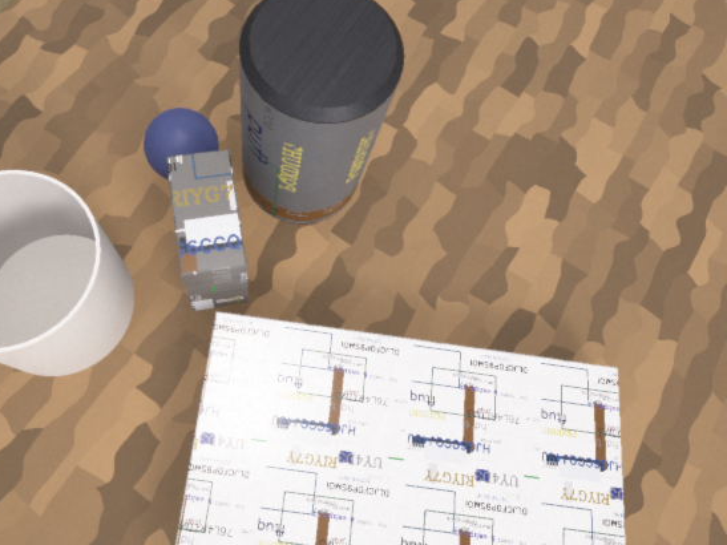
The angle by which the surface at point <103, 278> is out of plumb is 0 degrees.
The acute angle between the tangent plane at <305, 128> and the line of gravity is 0 degrees.
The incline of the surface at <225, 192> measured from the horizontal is 0 degrees.
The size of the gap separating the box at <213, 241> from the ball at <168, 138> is 1 cm.
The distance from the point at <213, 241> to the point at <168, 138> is 8 cm.
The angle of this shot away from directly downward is 18 degrees.
